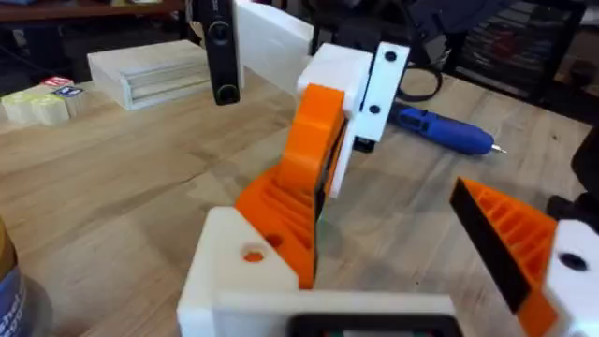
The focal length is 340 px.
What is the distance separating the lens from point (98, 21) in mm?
2766

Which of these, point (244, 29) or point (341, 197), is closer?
point (244, 29)

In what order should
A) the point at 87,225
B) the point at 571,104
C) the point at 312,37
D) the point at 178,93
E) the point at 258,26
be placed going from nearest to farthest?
1. the point at 312,37
2. the point at 258,26
3. the point at 87,225
4. the point at 178,93
5. the point at 571,104

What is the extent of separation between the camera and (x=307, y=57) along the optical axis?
25.1cm

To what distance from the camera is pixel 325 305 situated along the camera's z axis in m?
0.085

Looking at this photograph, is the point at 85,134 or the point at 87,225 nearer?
the point at 87,225

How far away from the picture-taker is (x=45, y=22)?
1230mm

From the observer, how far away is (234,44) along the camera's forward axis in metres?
0.309

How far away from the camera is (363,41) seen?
209 mm

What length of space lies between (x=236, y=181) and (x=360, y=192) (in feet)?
0.531

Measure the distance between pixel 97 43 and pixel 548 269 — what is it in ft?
9.733

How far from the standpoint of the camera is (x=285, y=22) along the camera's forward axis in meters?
0.261

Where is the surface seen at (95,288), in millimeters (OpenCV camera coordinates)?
(-172, 100, 292)

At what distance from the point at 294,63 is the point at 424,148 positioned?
0.365 meters

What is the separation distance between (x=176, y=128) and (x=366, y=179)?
286 millimetres

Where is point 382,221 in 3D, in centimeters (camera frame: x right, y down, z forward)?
(10.2, 5.9, 40.9)

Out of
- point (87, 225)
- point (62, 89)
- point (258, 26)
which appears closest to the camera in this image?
point (258, 26)

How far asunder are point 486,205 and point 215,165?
1.171ft

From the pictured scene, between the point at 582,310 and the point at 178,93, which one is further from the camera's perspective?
the point at 178,93

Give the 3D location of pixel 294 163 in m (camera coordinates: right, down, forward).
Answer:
(-0.001, -0.004, 0.154)

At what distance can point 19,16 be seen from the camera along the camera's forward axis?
1.140 m

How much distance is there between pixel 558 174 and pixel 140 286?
2.047 ft

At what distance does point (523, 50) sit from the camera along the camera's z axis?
153.9cm
